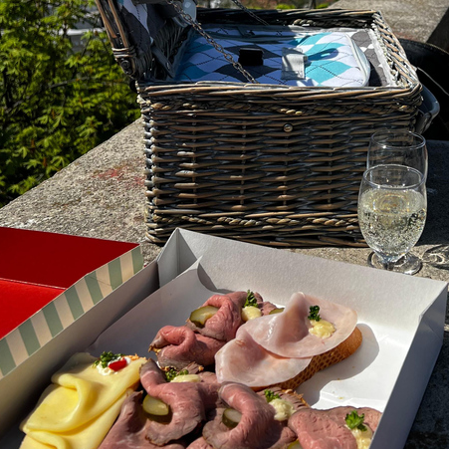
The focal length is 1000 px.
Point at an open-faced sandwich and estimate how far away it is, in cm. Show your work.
Pixel: (290, 343)
Edges: (216, 370), (355, 320)
Span in pixels = √((355 − 216)² + (370 − 320)²) = 148 px
True span ≈ 10.4 cm
Distance from the camera = focal length × true span / span in pixels = 1000 × 10.4 / 148 = 70.3 cm
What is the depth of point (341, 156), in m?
0.84
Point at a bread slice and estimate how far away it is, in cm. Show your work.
Pixel: (322, 361)
Edges: (254, 390), (361, 337)
Span in pixels = √((361 − 254)² + (390 − 337)²) = 119 px
True span ≈ 8.6 cm
Distance from the camera = focal length × true span / span in pixels = 1000 × 8.6 / 119 = 72.3 cm
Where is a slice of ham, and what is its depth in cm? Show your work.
Pixel: (299, 326)
Edges: (238, 336), (355, 320)
Span in pixels = √((355 − 238)² + (336 − 320)²) = 118 px
True span ≈ 8.4 cm
Distance from the camera = focal length × true span / span in pixels = 1000 × 8.4 / 118 = 71.2 cm
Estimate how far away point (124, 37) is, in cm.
77.8
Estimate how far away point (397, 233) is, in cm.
76.1
